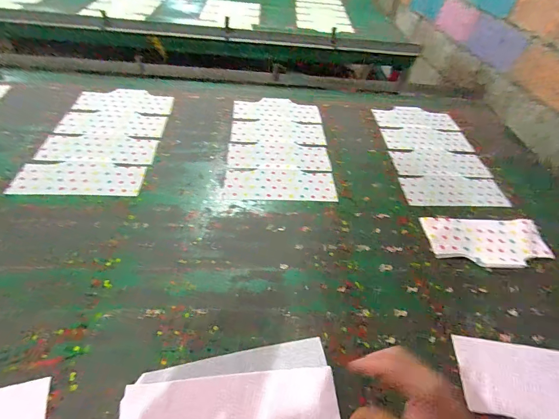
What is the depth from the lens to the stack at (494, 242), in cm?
72.2
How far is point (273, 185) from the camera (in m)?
0.795
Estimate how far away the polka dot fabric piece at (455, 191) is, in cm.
85.4
